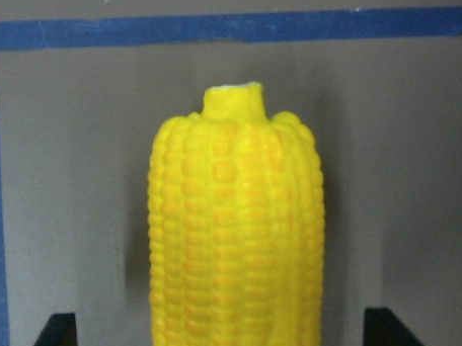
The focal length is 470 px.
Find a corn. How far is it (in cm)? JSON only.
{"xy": [237, 208], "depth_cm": 12.1}
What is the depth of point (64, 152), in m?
0.166
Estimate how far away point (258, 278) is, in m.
0.123
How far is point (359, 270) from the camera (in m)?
0.167
